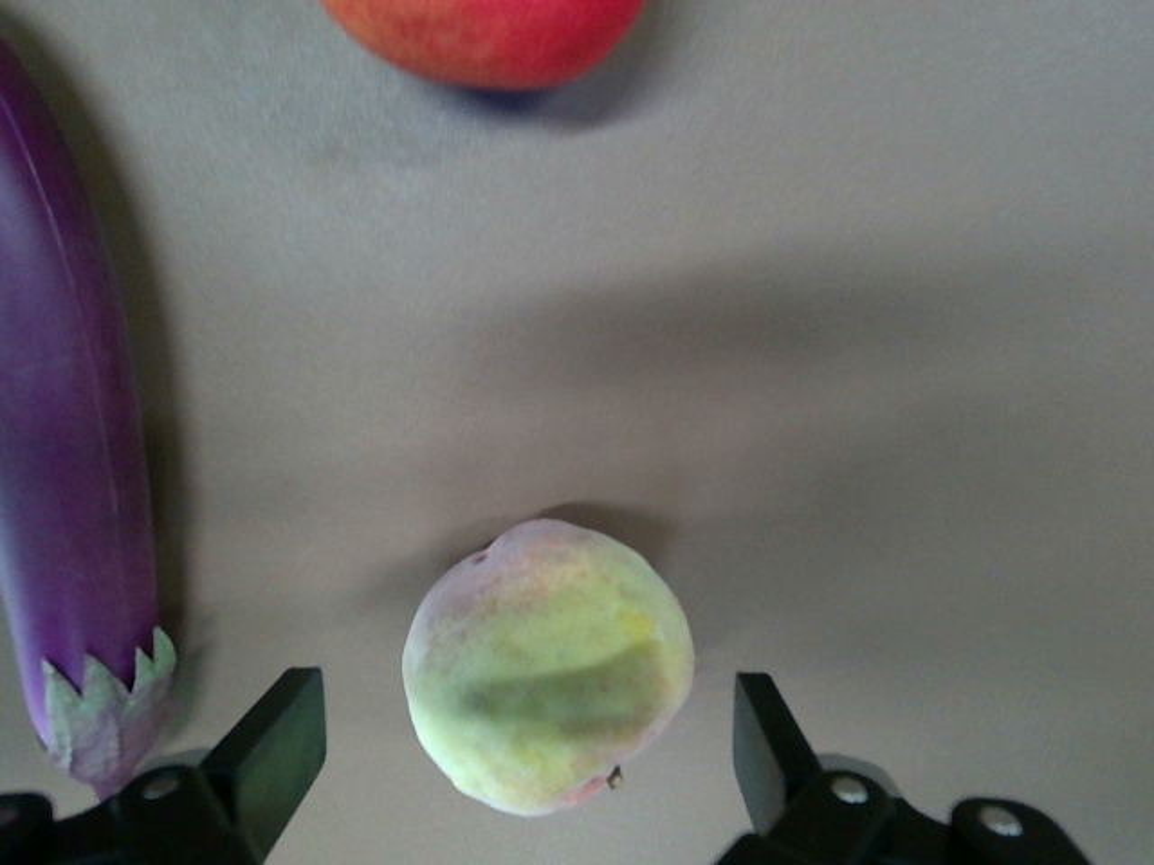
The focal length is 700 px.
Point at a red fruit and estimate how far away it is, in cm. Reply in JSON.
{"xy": [475, 44], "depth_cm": 13.3}
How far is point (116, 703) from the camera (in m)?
0.211
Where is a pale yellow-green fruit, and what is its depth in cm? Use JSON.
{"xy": [547, 665], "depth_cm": 16.5}
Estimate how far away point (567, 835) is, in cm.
25.9
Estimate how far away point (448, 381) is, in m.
0.207
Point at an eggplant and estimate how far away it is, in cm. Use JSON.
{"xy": [78, 557], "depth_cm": 19.2}
